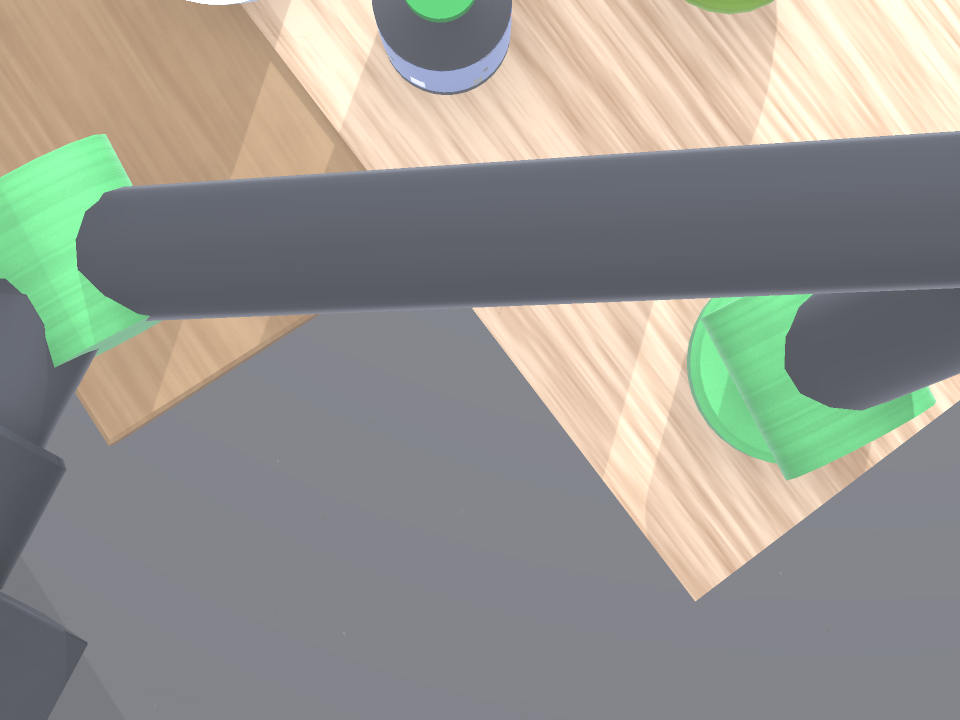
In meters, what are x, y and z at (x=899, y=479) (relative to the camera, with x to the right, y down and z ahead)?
(0.293, 0.084, 2.313)

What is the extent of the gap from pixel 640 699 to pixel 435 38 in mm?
1087

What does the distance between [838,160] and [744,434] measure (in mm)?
335

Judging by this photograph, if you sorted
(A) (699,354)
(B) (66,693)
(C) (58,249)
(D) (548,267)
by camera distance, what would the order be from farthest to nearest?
(B) (66,693) → (A) (699,354) → (C) (58,249) → (D) (548,267)

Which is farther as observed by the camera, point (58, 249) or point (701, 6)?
point (701, 6)

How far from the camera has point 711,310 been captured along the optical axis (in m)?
1.407

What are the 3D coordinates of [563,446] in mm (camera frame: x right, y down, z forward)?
(58, 61, 2315)

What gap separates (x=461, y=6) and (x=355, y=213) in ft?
0.412

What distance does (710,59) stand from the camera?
1.441m

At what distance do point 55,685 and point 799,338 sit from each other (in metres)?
0.312

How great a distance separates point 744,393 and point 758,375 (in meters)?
0.017

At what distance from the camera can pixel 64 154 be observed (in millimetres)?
1243

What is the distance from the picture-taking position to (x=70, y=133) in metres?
1.445

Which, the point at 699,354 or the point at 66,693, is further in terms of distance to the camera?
the point at 66,693

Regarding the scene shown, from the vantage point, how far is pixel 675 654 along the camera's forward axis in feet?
7.587

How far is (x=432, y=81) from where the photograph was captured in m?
1.382

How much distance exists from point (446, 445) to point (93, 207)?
1086 millimetres

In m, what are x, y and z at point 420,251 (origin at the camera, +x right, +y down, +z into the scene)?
(-0.021, -0.038, 1.160)

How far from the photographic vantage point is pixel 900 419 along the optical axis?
4.158ft

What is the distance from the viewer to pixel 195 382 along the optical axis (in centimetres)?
144.4

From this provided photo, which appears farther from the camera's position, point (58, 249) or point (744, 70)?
point (744, 70)

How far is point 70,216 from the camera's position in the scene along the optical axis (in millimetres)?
1239

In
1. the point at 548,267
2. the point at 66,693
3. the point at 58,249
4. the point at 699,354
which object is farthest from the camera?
the point at 66,693
